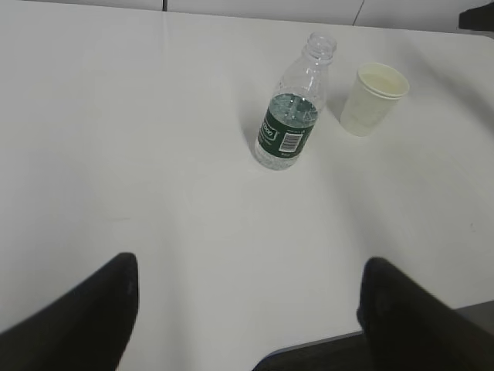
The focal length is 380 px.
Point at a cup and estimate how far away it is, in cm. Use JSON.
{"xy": [380, 85], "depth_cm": 52.1}
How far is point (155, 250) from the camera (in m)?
0.377
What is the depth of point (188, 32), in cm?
66.7
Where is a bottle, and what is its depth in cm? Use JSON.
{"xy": [297, 102], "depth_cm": 41.3}
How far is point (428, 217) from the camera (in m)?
0.485
